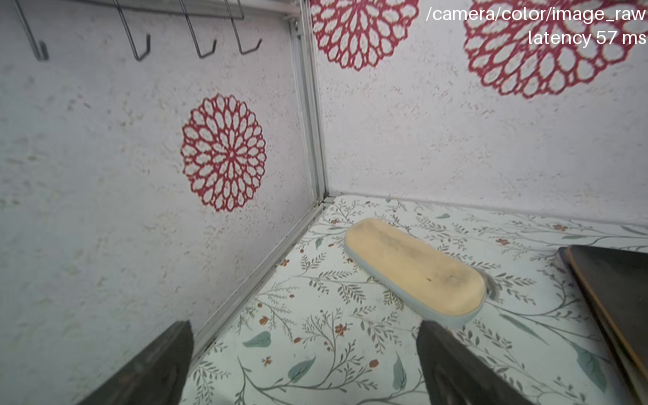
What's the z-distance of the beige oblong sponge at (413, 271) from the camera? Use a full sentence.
Judging by eye, the beige oblong sponge at (413, 271) is 29.0 cm from the camera.
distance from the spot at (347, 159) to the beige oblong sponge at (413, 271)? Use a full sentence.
The distance from the spot at (347, 159) to the beige oblong sponge at (413, 271) is 33.5 cm.
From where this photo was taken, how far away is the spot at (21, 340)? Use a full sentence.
The z-distance from the camera to the spot at (21, 340) is 18.7 cm.
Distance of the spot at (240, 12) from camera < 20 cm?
no
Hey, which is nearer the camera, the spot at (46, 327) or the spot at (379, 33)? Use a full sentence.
The nearer to the camera, of the spot at (46, 327) and the spot at (379, 33), is the spot at (46, 327).
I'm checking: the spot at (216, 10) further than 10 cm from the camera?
yes
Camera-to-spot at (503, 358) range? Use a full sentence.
The photo places the spot at (503, 358) at a depth of 24.5 cm.
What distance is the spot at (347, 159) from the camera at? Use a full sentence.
The spot at (347, 159) lies at roughly 57.5 cm from the camera.
